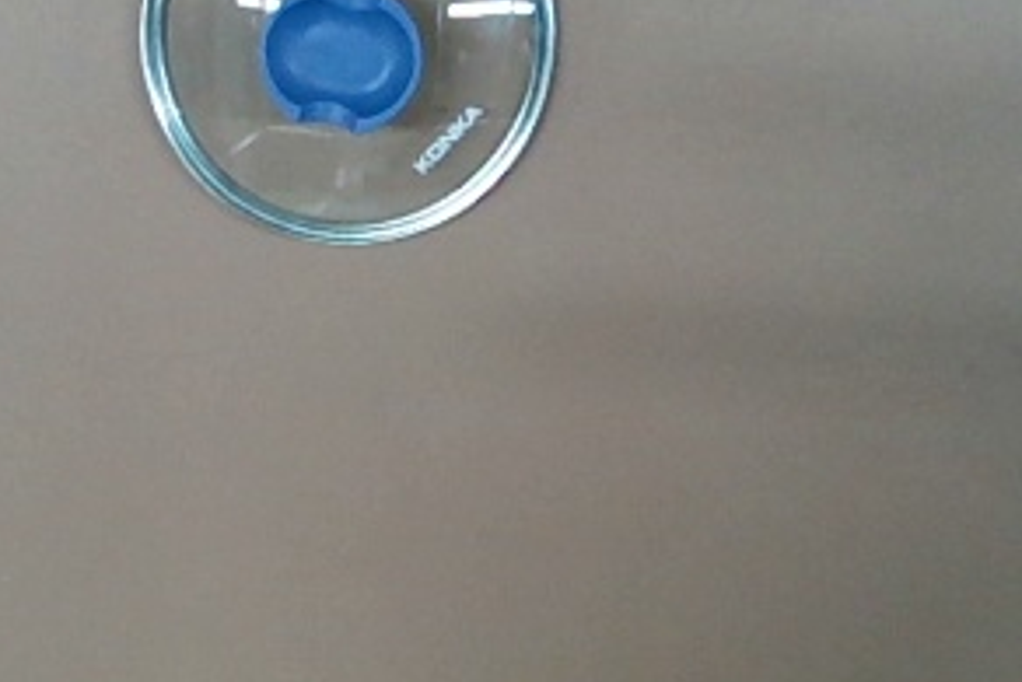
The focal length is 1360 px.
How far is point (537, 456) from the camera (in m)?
0.608
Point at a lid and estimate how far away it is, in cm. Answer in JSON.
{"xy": [351, 43], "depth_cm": 51.2}
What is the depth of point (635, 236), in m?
0.581
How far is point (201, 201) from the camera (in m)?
0.588
